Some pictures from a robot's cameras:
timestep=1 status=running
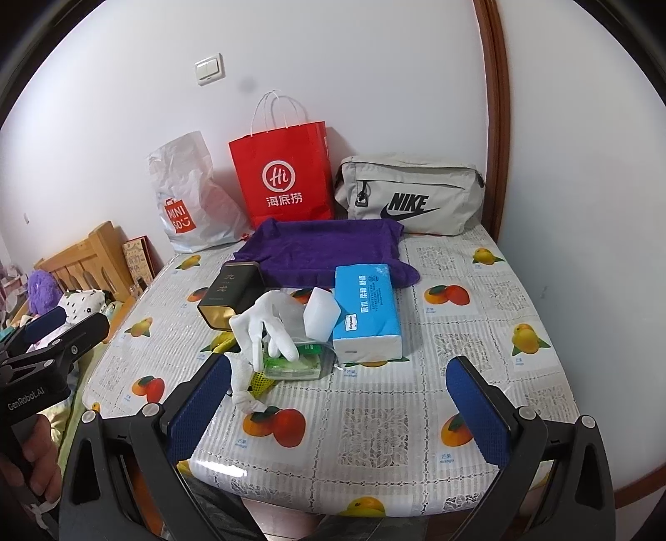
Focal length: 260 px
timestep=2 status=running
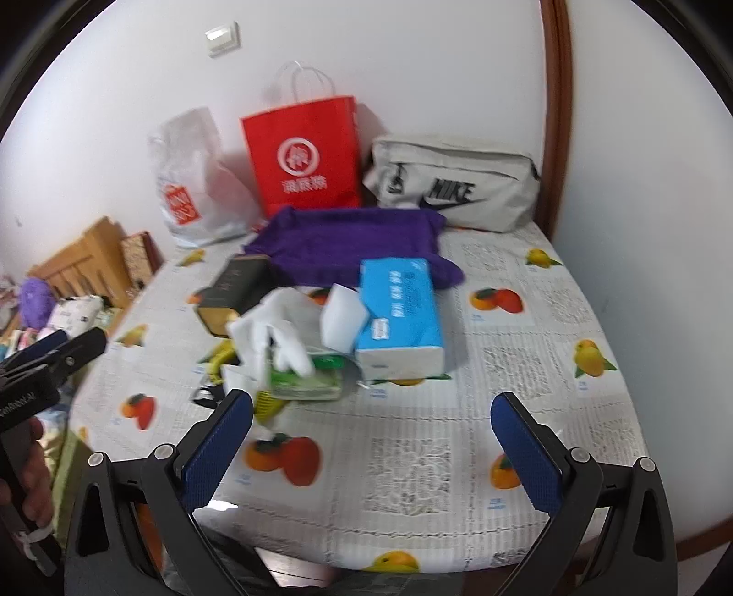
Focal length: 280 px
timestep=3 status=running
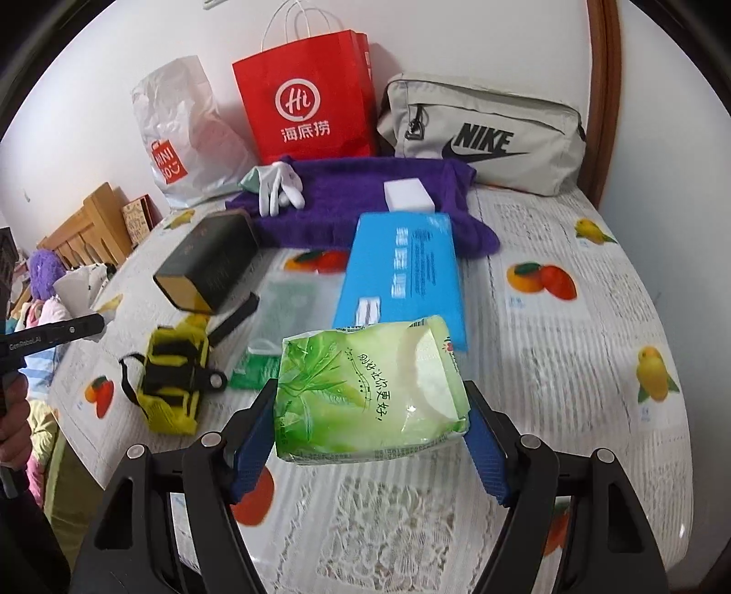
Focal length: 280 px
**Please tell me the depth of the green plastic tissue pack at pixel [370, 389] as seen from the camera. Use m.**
I'd say 0.10 metres.

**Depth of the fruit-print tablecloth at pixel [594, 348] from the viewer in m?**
It's 0.20 metres away.

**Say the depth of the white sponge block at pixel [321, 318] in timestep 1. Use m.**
0.32 metres from the camera.

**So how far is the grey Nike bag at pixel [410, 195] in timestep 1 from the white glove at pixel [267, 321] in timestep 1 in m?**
Roughly 0.43 metres.

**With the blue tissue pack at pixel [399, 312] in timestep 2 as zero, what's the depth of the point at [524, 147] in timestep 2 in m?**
About 0.26 metres.

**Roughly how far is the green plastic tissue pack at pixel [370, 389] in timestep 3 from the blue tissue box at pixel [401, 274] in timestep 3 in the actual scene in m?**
Close to 0.12 metres.

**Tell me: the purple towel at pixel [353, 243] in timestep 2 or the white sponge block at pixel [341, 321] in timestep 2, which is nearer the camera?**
That's the white sponge block.

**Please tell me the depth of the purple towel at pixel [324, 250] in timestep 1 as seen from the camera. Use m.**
I'd say 0.57 metres.

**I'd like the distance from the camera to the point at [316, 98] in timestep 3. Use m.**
Around 0.37 metres.

